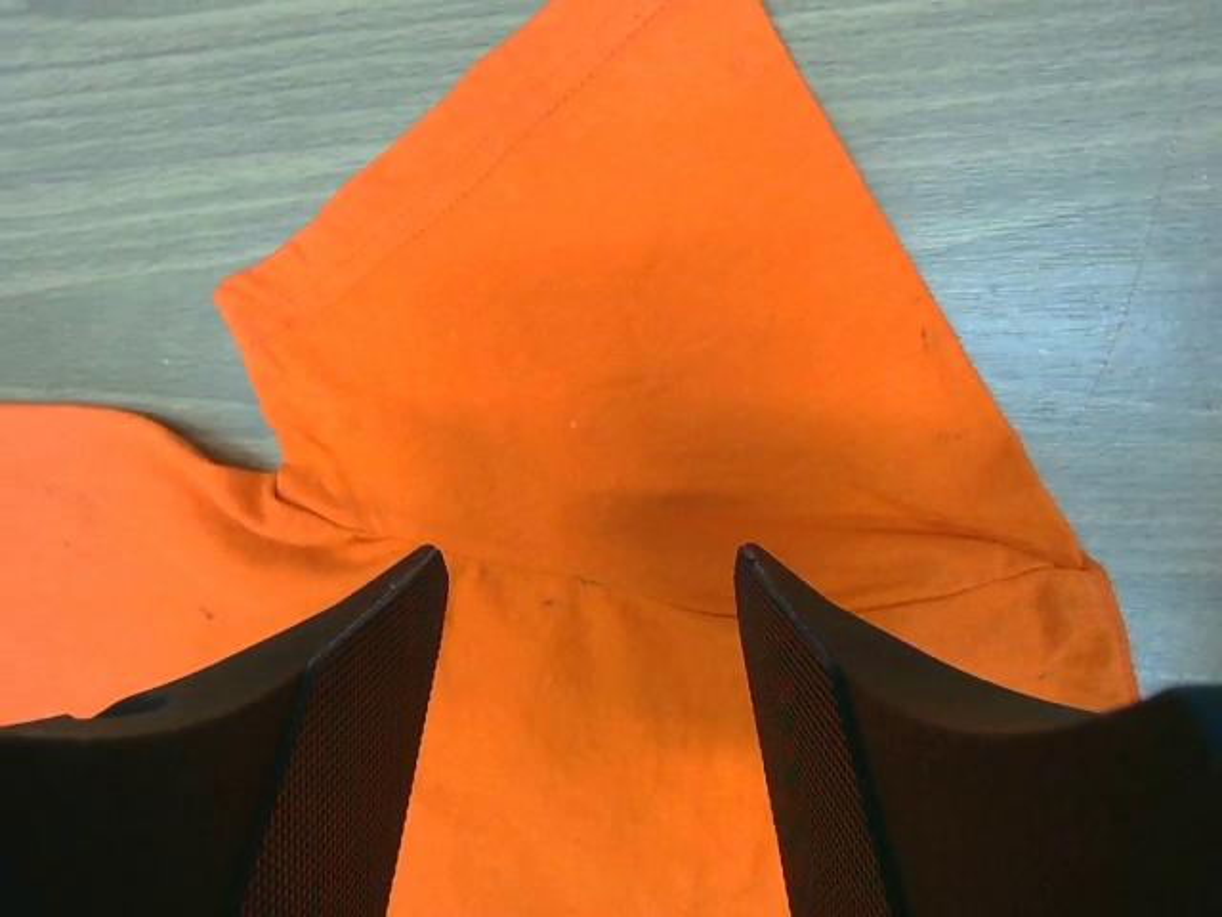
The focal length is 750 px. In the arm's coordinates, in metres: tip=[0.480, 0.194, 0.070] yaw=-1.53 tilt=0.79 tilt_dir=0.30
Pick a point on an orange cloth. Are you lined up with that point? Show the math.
Orange cloth: at (613, 333)
Where the gripper would land if lowered vertically: (640, 516)
Offset right in the picture ≈ -0.006 m
Offset up in the picture ≈ 0.047 m
Picture right, in the arm's axes = (cos(yaw), sin(yaw)) = (cos(-1.53), sin(-1.53)) = (0.041, -0.999)
Picture up, in the arm's axes = (-sin(yaw), cos(yaw)) = (0.999, 0.041)
Move = offset right * picture right + offset up * picture up = -0.006 * (0.041, -0.999) + 0.047 * (0.999, 0.041) = (0.047, 0.008) m
Target = tip + move = (0.480, 0.194) + (0.047, 0.008) = (0.527, 0.202) m
Length of the move = sqrt(0.047^2 + 0.008^2) = 0.048 m
Lined up (within 0.02 m)? 0.048 >= 0.02, so no
